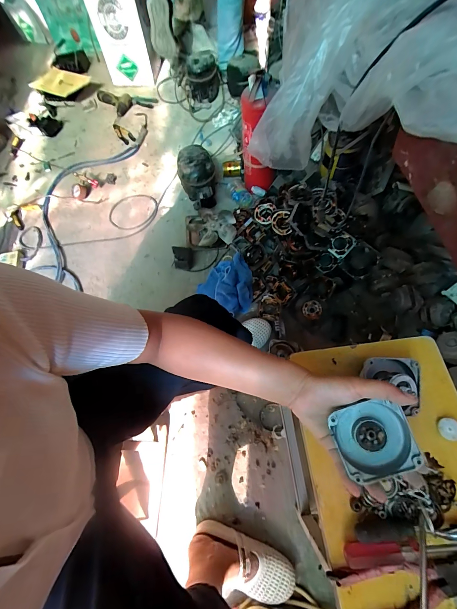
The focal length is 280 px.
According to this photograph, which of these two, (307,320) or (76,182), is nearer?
(307,320)

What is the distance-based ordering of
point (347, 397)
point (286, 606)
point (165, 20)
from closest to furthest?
1. point (347, 397)
2. point (286, 606)
3. point (165, 20)

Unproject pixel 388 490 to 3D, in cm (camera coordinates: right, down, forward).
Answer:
(20.6, 24.0, 35.7)

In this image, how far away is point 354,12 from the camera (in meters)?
0.436

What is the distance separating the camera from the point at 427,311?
84.4 cm

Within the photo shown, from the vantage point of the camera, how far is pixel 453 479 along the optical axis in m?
0.371

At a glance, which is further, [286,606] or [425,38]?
[286,606]

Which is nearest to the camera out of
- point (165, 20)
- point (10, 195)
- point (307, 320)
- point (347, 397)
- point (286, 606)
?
point (347, 397)

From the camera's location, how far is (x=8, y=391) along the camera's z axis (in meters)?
0.210

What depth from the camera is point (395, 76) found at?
1.221ft

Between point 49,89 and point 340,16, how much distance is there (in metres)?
1.615

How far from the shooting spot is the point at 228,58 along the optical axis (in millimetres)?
1438

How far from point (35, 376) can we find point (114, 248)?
98.6 cm

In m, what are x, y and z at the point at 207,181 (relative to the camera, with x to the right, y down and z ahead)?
(-0.079, -0.471, 1.064)

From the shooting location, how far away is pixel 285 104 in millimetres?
558

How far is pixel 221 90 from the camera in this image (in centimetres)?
138.6

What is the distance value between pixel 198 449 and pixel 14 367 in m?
0.702

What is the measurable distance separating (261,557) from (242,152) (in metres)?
1.279

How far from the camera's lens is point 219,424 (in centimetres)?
82.4

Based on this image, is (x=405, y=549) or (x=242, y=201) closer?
(x=405, y=549)

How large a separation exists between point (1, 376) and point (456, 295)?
3.670ft

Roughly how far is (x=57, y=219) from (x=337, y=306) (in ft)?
3.843

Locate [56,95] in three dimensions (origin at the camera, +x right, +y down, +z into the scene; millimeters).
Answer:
(-879, -1072, 1420)
